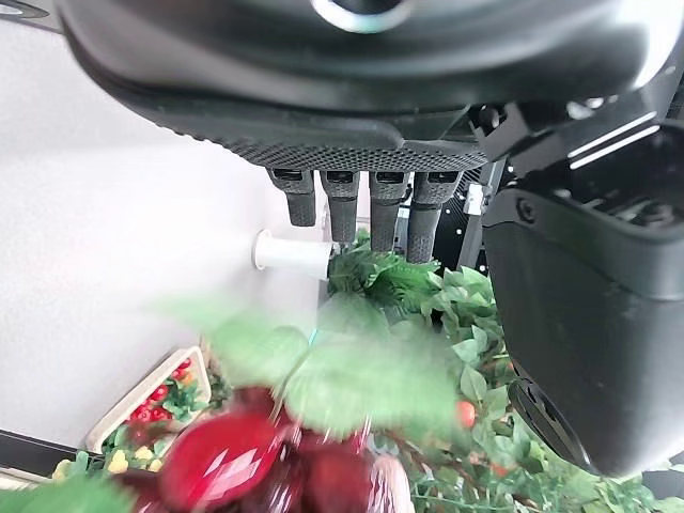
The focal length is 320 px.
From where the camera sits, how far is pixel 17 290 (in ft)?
2.411

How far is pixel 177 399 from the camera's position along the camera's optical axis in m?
1.187

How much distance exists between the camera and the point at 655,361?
63 mm

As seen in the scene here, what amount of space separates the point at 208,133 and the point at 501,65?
0.050 metres

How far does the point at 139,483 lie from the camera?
0.357 feet

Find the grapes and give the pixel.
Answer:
(230, 454)

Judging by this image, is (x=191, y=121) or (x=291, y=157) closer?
(x=191, y=121)

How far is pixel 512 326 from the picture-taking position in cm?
9.2

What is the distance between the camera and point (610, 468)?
82 millimetres

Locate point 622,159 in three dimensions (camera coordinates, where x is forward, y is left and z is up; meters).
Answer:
(0.056, -0.046, 0.019)

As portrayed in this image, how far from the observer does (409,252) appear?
0.158 m

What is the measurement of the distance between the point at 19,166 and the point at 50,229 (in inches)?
6.07

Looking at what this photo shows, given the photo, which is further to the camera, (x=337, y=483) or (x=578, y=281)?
(x=337, y=483)

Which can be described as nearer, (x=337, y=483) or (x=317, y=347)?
(x=337, y=483)

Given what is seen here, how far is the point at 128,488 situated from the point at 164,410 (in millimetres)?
1265

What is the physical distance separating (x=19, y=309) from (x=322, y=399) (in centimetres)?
96.0

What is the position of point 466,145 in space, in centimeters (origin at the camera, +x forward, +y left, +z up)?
(6.5, -2.2, 2.5)

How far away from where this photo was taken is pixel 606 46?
42 millimetres
